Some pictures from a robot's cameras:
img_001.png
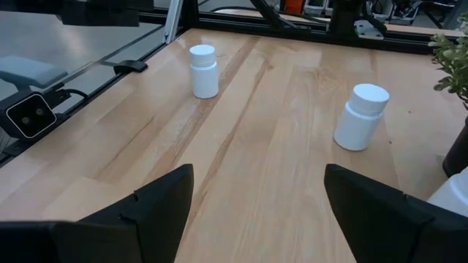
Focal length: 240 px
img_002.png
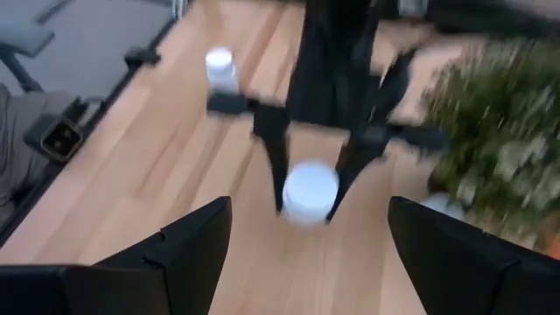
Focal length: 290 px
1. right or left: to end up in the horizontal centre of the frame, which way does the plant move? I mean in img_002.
left
